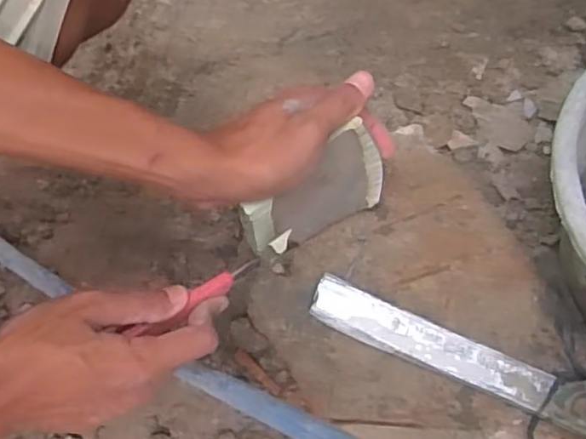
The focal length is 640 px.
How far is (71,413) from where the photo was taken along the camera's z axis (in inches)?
15.20

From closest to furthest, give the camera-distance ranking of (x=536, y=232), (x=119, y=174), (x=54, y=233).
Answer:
(x=119, y=174)
(x=536, y=232)
(x=54, y=233)

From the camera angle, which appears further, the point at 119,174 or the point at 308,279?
the point at 308,279

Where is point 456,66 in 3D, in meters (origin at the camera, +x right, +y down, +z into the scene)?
(0.161, -0.150, 0.624)

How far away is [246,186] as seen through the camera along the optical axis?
38.8cm

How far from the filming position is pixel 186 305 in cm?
43.3

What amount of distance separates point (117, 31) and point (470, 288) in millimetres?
441

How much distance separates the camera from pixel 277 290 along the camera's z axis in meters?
0.479

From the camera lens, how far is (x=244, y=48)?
2.128 feet

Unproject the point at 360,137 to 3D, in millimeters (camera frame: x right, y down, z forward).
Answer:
(46, -56, 433)

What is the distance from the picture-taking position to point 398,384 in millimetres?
456

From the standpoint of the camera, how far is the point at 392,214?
500 millimetres

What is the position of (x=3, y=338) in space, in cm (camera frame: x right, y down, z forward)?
(-16.5, 6.8, 36.6)

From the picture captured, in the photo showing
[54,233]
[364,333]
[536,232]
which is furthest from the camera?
[54,233]

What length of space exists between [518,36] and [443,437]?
1.317 feet

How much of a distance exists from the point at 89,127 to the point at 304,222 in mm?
177

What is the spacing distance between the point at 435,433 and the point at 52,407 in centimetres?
25.2

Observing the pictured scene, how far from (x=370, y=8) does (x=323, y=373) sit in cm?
39.9

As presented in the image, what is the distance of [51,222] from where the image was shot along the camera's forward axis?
60.9 centimetres

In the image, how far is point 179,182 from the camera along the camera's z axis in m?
0.383

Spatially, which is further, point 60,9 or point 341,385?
point 341,385

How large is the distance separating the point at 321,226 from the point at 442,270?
9.8cm

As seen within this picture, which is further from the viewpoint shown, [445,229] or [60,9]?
[445,229]
